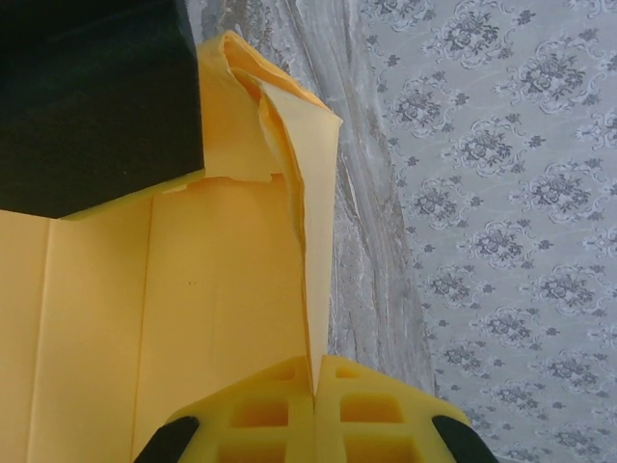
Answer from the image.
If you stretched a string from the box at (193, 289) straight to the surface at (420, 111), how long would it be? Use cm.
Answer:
35.9 cm
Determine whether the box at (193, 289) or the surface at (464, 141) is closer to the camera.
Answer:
The box at (193, 289)
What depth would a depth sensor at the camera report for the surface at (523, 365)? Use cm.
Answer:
48.8 cm
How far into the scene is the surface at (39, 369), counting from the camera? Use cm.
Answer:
13.0 cm
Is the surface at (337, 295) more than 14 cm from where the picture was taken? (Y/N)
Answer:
Y
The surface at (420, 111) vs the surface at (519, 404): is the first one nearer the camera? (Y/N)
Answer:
Y
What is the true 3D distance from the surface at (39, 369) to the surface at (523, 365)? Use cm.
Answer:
53.3 cm
